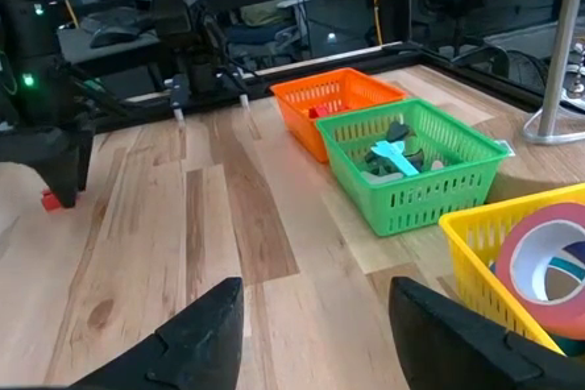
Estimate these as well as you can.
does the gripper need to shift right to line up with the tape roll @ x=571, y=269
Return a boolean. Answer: True
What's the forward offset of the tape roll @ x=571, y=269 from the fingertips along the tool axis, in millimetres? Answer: 115
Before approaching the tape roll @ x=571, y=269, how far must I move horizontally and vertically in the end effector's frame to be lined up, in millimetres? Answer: right by 149, down by 52
